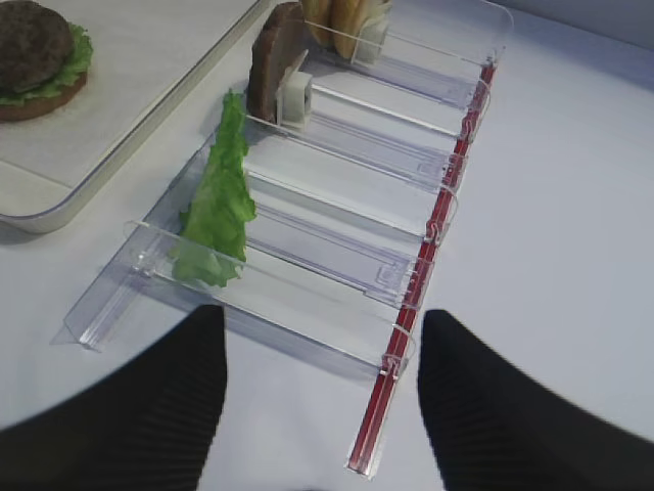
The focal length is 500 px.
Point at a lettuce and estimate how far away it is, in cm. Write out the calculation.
Location: (219, 214)
Edges: (202, 280), (243, 109)
Apparent size = √((243 - 202)² + (280 - 109)²) = 176 px
Real size ≈ 10.5 cm
Depth = focal length × real size / apparent size = 500 × 10.5 / 176 = 29.8 cm
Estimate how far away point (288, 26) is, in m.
0.343
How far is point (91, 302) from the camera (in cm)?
30.1
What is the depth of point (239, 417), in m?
0.273
